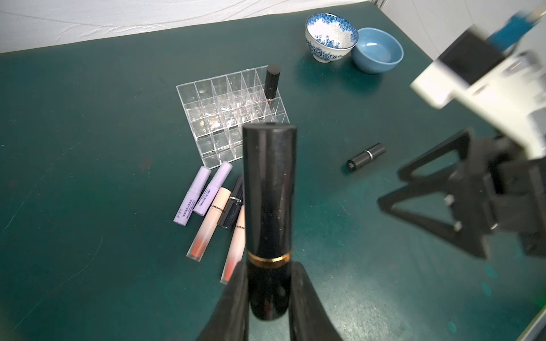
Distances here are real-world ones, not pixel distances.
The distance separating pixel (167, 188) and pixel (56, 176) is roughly 14.8 centimetres.
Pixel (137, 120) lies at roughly 31.3 centimetres from the camera.
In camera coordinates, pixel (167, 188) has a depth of 27.6 centimetres.
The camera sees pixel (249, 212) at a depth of 7.2 centimetres.
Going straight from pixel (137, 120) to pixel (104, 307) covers 24.1 centimetres.
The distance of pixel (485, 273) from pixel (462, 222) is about 25.2 centimetres.
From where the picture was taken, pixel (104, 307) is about 21.4 centimetres away.
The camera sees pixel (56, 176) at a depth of 26.2 centimetres.
